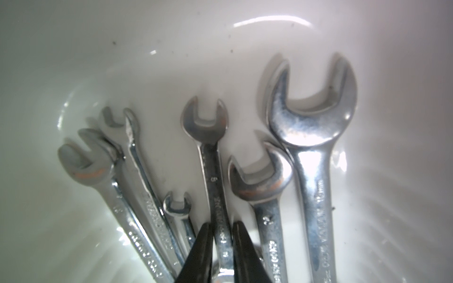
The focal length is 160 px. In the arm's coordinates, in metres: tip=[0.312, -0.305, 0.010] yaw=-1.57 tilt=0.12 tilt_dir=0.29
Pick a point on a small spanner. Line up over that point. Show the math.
Small spanner: pixel (262, 193)
Going straight down, the gripper lands at: (224, 229)
Offset right in the picture ≈ 0.018 m
Offset up in the picture ≈ 0.033 m
Picture right, in the arm's axes = (cos(yaw), sin(yaw)) = (cos(-1.57), sin(-1.57)) = (0.001, -1.000)
Picture up, in the arm's axes = (-sin(yaw), cos(yaw)) = (1.000, 0.001)
Move = offset right × picture right + offset up × picture up = 0.018 × (0.001, -1.000) + 0.033 × (1.000, 0.001) = (0.033, -0.018) m
Goal = tip + move = (0.312, -0.305) + (0.033, -0.018) = (0.345, -0.323) m
Length of the move = √(0.033² + (-0.018)²) = 0.038 m
Lined up to begin with (within 0.02 m)? 0.038 ≥ 0.02, so no
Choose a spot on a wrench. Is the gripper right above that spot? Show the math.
Wrench: pixel (307, 132)
Going straight down, the gripper lands at: (224, 229)
Offset right in the picture ≈ 0.035 m
Offset up in the picture ≈ 0.060 m
Picture right, in the arm's axes = (cos(yaw), sin(yaw)) = (cos(-1.57), sin(-1.57)) = (0.001, -1.000)
Picture up, in the arm's axes = (-sin(yaw), cos(yaw)) = (1.000, 0.001)
Move = offset right × picture right + offset up × picture up = 0.035 × (0.001, -1.000) + 0.060 × (1.000, 0.001) = (0.060, -0.035) m
Goal = tip + move = (0.312, -0.305) + (0.060, -0.035) = (0.372, -0.340) m
Length of the move = √(0.060² + (-0.035)²) = 0.069 m
Lined up (within 0.02 m)? 0.069 ≥ 0.02, so no
